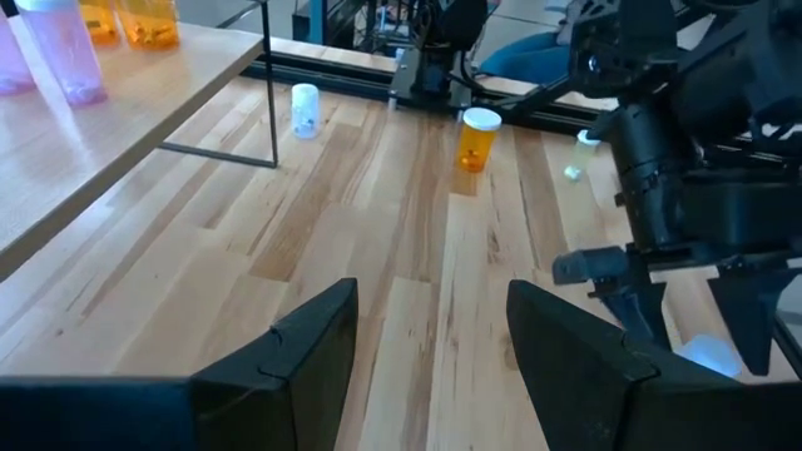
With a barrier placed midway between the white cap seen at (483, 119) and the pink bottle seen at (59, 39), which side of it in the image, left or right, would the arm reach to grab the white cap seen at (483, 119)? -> Right.
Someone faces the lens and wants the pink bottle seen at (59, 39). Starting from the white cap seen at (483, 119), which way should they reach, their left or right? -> Right.
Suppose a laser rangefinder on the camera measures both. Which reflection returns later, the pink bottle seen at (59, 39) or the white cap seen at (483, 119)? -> The white cap.
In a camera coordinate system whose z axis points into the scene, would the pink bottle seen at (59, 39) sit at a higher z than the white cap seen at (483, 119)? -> No.
